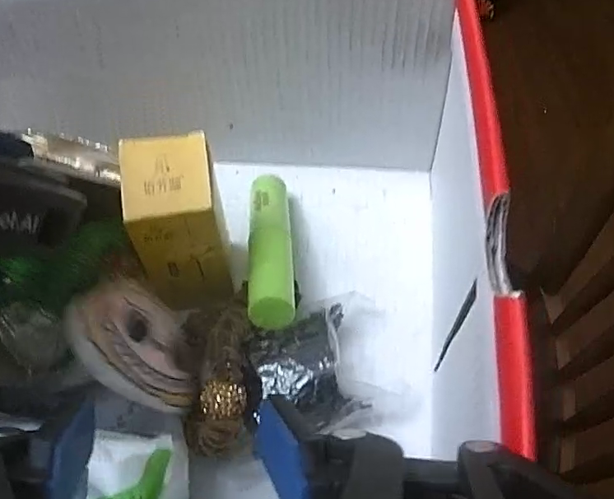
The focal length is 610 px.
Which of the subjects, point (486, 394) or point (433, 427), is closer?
point (486, 394)

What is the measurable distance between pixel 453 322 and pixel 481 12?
1.42m

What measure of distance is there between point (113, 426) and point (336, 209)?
14.1cm

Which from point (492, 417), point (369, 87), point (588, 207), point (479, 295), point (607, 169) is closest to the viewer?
point (492, 417)

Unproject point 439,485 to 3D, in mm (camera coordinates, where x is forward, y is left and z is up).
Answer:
(91, -22, -37)

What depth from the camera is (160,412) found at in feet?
0.64

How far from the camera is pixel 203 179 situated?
199 millimetres

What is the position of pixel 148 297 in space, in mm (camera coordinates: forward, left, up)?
(203, 54, -16)

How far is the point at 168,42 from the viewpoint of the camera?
234 millimetres

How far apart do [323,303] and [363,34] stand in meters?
0.11

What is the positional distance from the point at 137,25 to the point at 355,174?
0.399ft

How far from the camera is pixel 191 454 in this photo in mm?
217

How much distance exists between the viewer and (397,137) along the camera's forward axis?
27.0 cm

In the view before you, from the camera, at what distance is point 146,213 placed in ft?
0.64

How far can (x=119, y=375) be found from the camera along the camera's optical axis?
0.19 meters

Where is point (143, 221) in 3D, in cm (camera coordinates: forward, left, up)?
(19.5, 5.3, 0.9)

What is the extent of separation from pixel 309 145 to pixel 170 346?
0.12 meters

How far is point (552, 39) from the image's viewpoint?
145.2 cm

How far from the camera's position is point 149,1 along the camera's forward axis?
0.22 m

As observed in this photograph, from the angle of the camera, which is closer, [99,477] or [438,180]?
[99,477]

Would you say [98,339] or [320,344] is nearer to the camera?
[98,339]

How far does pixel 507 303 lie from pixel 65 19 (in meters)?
0.20

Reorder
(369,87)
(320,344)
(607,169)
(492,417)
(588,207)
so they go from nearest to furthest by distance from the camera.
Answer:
(492,417) < (320,344) < (369,87) < (607,169) < (588,207)
